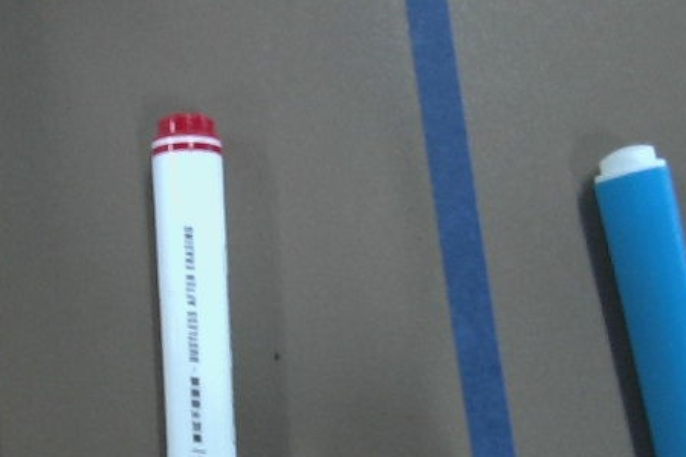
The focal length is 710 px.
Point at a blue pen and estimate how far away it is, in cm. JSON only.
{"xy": [680, 410], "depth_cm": 15.5}
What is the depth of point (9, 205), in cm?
16.7
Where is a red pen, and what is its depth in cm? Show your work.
Position in the image: (199, 425)
Edges: (164, 393), (232, 390)
Apparent size = √((232 − 164)² + (393 − 390)²) = 68 px
Real size ≈ 1.5 cm
Depth = focal length × real size ÷ apparent size = 710 × 1.5 ÷ 68 = 15.7 cm
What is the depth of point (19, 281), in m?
0.17
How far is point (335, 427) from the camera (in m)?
0.17
